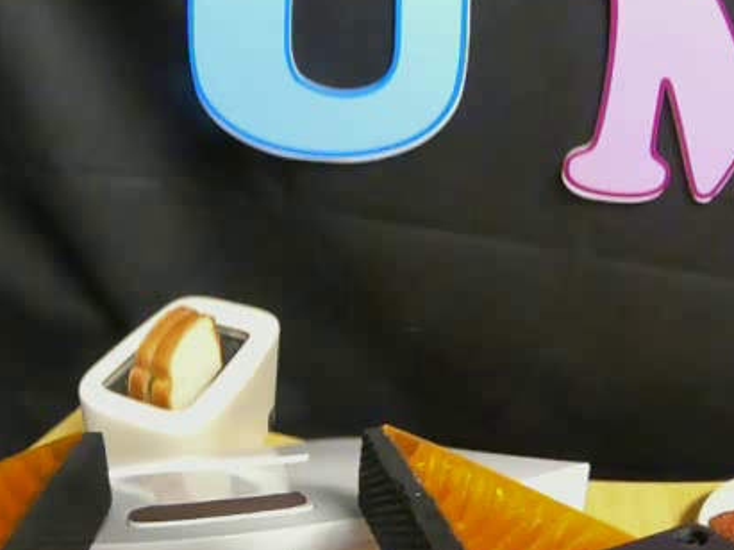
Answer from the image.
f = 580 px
Pixel 583,172 is how far from the camera?
Answer: about 520 millimeters
camera distance: pixel 579,445 less than pixel 320,190? Answer yes or no.
Answer: no
Check: pixel 468,518 nearer than 200 millimeters to camera? Answer yes or no.
Answer: yes
Are the camera and pixel 129,329 separated by more than 310 millimeters? Answer yes or no.
Answer: yes
Pixel 68,293 — depth?
Answer: about 629 millimeters
